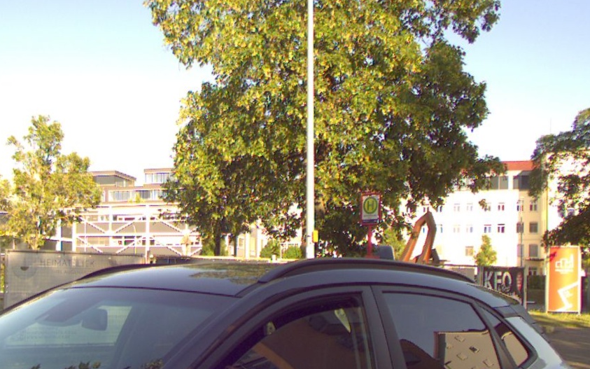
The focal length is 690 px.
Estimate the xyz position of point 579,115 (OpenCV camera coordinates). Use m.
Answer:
(15.53, -3.47, 44.11)

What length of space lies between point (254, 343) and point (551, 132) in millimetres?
42623

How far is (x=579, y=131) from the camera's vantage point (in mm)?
46556

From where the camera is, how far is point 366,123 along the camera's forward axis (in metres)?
19.5

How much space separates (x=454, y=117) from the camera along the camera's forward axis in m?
16.4

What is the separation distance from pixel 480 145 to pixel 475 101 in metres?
1.72

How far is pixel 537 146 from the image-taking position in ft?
146

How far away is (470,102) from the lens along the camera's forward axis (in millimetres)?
16759

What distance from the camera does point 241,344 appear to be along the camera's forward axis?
3.66 meters

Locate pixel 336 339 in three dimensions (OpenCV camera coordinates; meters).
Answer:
(0.20, 0.77, 3.63)

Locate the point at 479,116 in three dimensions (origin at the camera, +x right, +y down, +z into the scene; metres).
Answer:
(3.84, -1.34, 16.60)

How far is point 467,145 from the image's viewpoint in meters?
17.9

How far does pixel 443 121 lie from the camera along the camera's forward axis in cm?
1758

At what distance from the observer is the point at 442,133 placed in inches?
717
